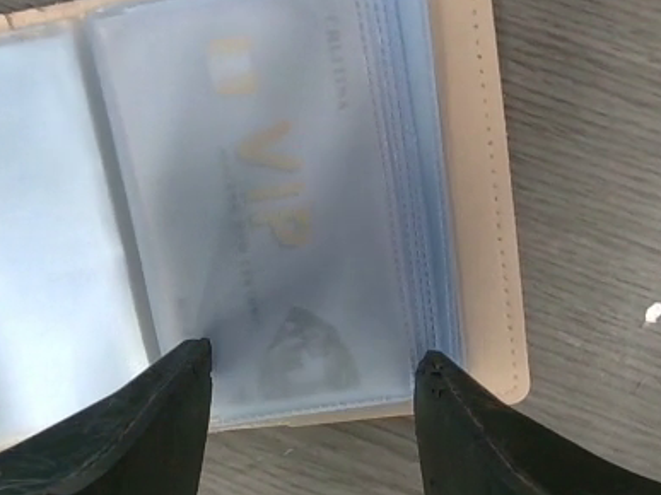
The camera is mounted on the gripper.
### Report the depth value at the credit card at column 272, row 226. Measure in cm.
14.6

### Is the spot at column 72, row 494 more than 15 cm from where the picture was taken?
no

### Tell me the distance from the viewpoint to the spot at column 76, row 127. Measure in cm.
14.9

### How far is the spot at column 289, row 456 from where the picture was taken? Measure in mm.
165

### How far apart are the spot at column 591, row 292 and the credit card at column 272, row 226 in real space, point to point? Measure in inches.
2.8

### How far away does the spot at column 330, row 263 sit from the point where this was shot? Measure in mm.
146

